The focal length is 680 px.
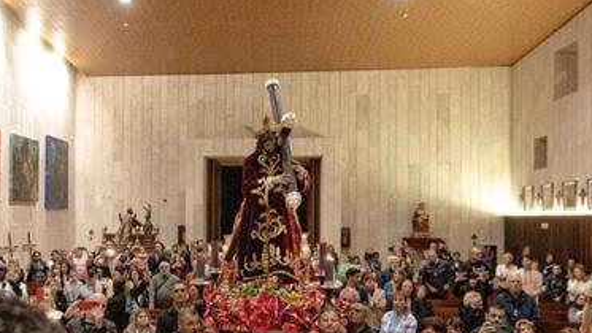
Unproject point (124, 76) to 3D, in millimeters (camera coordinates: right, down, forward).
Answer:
(-5794, -2994, 22458)

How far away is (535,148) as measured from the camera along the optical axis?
20637 mm

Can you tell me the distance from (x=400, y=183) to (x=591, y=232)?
706 cm

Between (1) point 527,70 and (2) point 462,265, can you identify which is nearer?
(2) point 462,265

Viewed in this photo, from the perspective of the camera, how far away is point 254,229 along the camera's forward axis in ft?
32.7

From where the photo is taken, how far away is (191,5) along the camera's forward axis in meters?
15.9

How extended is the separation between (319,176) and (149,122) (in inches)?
231

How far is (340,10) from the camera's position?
16655mm

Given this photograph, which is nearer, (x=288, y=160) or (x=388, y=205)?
(x=288, y=160)

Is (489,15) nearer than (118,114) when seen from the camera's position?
Yes

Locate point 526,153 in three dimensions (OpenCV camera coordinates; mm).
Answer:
(6651, -339, 21236)

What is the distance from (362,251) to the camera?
2228 centimetres

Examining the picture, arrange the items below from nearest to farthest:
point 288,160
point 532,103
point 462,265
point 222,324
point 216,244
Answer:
point 222,324, point 288,160, point 216,244, point 462,265, point 532,103

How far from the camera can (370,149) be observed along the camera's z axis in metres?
22.4

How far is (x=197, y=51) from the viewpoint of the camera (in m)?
19.8

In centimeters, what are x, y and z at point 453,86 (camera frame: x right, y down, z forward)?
(487, -250, 2278)

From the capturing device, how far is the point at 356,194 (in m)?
22.3

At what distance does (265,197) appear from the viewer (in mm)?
9996

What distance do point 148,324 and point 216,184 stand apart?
1528cm

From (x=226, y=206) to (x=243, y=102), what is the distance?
3.63 meters

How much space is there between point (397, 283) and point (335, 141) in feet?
34.7

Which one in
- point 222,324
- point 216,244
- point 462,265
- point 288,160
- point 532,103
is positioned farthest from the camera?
point 532,103

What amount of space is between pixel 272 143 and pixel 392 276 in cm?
467
